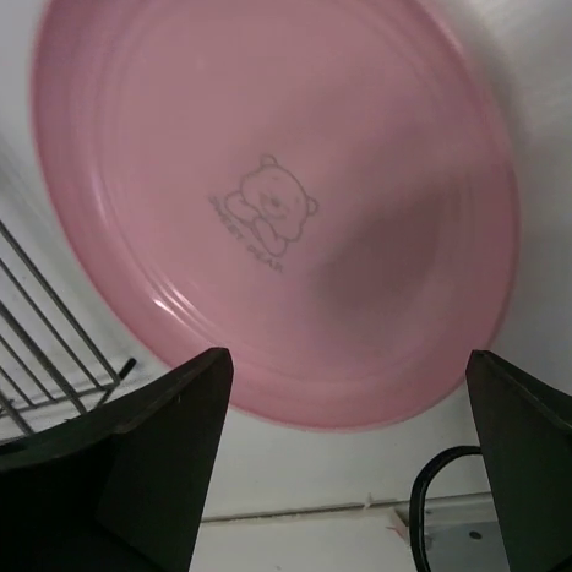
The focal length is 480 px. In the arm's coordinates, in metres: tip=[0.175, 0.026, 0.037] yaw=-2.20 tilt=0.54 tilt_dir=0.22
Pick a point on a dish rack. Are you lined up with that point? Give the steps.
Dish rack: at (6, 376)
Spot straight below the gripper: (399, 282)
Error right in the picture ≈ -0.293 m
Error up in the picture ≈ -0.138 m
Picture right, in the arm's axes = (cos(yaw), sin(yaw)) = (cos(-2.20), sin(-2.20)) = (-0.589, -0.808)
Picture up, in the arm's axes = (-sin(yaw), cos(yaw)) = (0.808, -0.589)
Move = error right · picture right + error up · picture up = -0.293 · (-0.589, -0.808) + (-0.138) · (0.808, -0.589) = (0.061, 0.318) m
New position = tip + move = (0.175, 0.026) + (0.061, 0.318) = (0.236, 0.344) m
Distance to move = √(0.061² + 0.318²) = 0.324 m
Lined up (within 0.02 m)? 0.324 ≥ 0.02, so no
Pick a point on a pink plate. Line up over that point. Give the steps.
Pink plate: at (276, 164)
Spot straight below the gripper: (399, 282)
Error right in the picture ≈ -0.051 m
Error up in the picture ≈ 0.042 m
Picture right, in the arm's axes = (cos(yaw), sin(yaw)) = (cos(-2.20), sin(-2.20)) = (-0.589, -0.808)
Picture up, in the arm's axes = (-sin(yaw), cos(yaw)) = (0.808, -0.589)
Move = error right · picture right + error up · picture up = -0.051 · (-0.589, -0.808) + 0.042 · (0.808, -0.589) = (0.064, 0.016) m
New position = tip + move = (0.175, 0.026) + (0.064, 0.016) = (0.239, 0.042) m
Distance to move = √(0.064² + 0.016²) = 0.066 m
Already lined up (within 0.02 m)? 0.066 ≥ 0.02, so no
